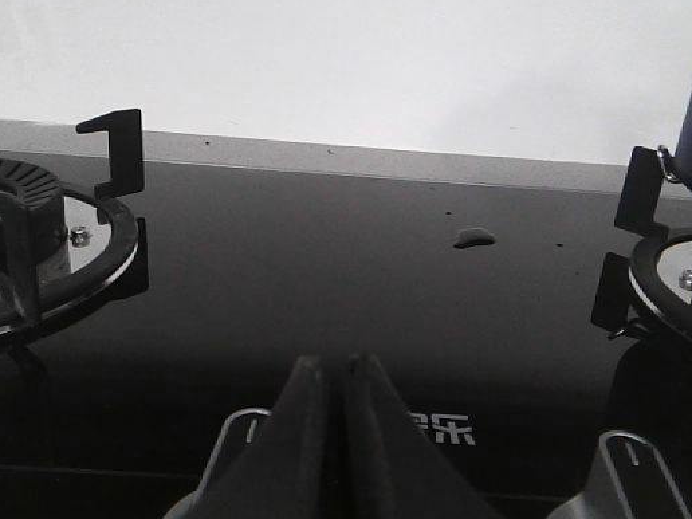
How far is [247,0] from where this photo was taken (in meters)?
0.508

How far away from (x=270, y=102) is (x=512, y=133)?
8.16 inches

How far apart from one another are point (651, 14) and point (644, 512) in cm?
47.0

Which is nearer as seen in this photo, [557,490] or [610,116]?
[557,490]

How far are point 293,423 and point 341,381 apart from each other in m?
0.020

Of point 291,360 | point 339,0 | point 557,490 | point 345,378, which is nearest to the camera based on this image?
point 345,378

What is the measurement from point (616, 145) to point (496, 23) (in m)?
0.150

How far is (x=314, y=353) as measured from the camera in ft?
0.926

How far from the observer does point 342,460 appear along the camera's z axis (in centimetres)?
10.7

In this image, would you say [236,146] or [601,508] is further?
[236,146]

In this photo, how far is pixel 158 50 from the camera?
1.723ft

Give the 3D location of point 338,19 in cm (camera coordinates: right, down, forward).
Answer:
(-0.6, -19.1, 51.6)

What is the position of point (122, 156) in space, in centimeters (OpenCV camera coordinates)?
(-12.7, -5.9, 37.3)

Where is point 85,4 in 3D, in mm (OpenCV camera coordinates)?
(-205, -200, 509)

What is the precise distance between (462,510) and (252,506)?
0.072ft

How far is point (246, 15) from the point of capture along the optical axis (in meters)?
0.513

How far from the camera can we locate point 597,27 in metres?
0.521

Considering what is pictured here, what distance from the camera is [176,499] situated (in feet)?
0.672

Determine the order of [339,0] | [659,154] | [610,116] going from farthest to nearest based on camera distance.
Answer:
[610,116] → [339,0] → [659,154]

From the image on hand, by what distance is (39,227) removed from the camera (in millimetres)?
307

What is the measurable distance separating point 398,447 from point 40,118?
1.816 ft

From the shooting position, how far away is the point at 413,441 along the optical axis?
0.284ft

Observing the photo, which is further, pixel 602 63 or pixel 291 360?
pixel 602 63
